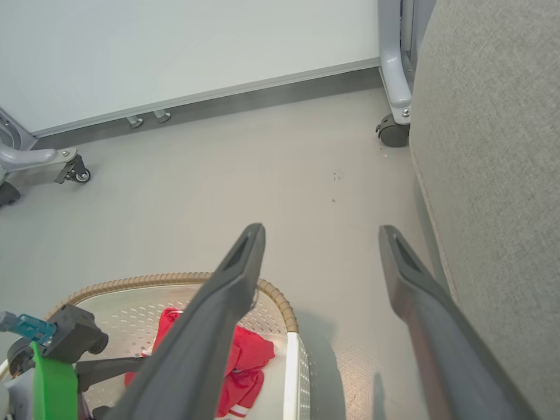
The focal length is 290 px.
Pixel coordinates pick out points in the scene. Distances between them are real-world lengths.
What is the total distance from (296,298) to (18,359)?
11.76 inches

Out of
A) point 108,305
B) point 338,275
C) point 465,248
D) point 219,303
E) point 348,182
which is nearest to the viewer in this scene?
point 219,303

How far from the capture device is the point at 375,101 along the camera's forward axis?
611 mm

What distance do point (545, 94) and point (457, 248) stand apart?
0.13 meters

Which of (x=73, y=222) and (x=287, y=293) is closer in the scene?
(x=287, y=293)

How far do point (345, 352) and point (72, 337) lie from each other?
285 mm

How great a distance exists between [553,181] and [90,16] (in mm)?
754

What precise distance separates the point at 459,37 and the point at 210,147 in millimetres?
569

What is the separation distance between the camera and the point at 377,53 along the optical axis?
0.57 meters

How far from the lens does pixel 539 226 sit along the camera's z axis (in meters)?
0.12

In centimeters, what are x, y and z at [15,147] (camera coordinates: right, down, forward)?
(-69.2, -16.3, 79.4)

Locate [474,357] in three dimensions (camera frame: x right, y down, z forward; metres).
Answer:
(0.040, 0.031, 0.055)

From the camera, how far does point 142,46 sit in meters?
0.61

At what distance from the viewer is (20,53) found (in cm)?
63.6

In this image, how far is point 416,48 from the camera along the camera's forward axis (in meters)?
0.53

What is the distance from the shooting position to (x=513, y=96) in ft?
0.47

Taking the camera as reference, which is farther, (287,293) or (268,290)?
(287,293)

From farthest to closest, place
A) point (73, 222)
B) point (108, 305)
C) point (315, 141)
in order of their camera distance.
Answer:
point (73, 222) → point (315, 141) → point (108, 305)

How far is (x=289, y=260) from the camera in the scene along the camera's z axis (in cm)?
45.5

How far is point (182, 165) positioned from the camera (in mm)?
679

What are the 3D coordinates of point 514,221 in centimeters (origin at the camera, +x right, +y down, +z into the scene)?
(12.5, 0.6, 13.9)

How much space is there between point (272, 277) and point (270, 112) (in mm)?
424
